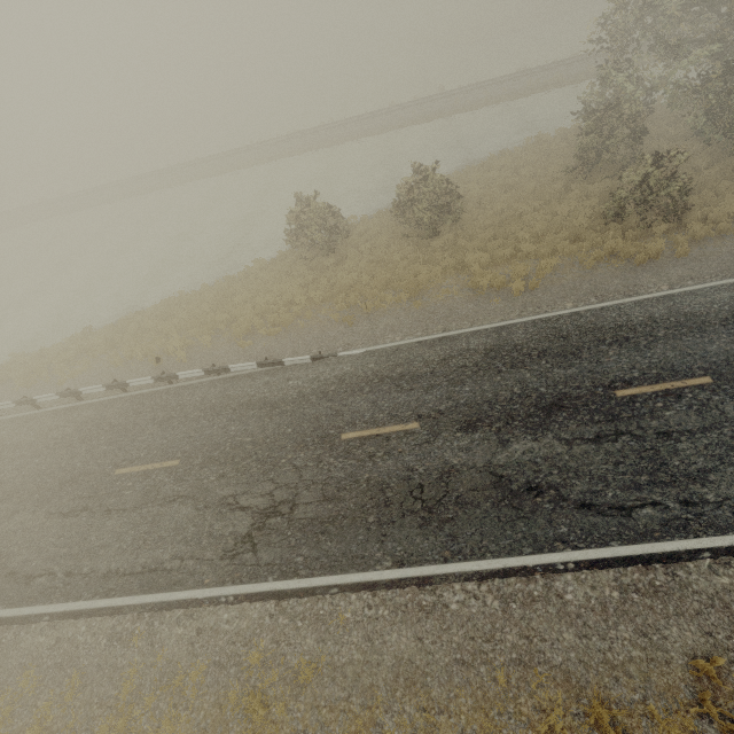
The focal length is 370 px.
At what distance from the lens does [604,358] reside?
1039cm

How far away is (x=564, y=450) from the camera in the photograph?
885 centimetres

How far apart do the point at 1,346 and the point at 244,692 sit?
2446cm

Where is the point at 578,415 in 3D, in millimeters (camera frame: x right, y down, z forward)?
(5401, 1244, 9367)

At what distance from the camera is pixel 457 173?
22.0 m

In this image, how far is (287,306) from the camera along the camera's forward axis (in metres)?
15.7

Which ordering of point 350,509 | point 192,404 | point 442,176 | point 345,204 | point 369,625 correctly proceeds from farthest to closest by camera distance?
1. point 345,204
2. point 442,176
3. point 192,404
4. point 350,509
5. point 369,625

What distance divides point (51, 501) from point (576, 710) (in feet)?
47.1

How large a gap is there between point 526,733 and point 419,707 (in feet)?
5.83

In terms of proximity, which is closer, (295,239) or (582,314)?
(582,314)

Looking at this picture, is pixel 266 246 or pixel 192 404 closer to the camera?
pixel 192 404

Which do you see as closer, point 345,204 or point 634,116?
point 634,116

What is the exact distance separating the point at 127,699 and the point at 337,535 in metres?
5.27

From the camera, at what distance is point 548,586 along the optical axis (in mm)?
7297

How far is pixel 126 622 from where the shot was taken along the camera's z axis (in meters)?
8.63

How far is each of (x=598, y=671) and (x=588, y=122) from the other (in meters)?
20.1

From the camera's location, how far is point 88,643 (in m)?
8.52

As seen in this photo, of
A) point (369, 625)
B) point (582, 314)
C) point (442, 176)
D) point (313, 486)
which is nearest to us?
point (369, 625)

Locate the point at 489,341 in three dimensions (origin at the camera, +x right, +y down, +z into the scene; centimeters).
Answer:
(397, -84, 1194)

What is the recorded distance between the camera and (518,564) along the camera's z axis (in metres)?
7.55

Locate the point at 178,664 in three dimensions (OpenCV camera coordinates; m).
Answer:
(-3.98, 6.28, 7.74)

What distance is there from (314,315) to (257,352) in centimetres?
281
